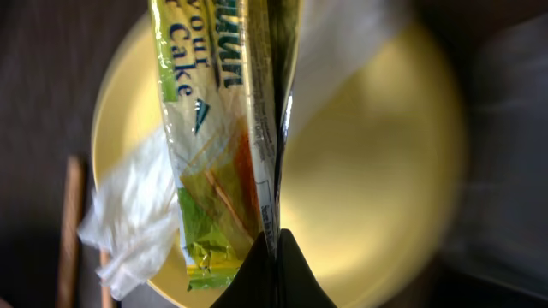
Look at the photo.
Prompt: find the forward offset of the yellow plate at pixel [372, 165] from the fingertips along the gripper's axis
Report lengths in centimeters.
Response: 7.0 cm

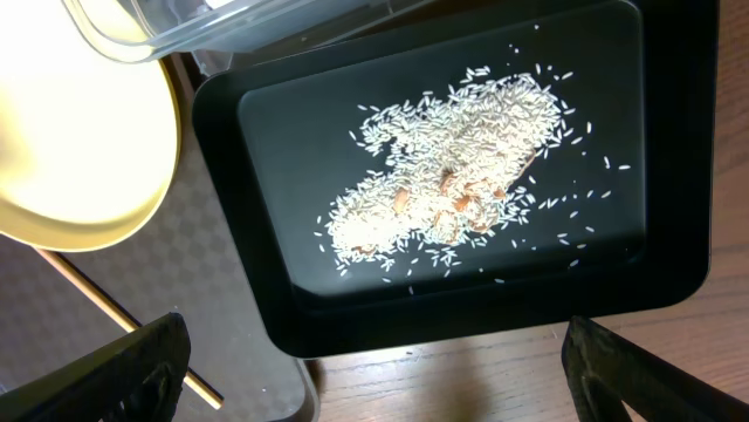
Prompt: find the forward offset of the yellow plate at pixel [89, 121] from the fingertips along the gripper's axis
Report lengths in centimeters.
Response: 18.4 cm

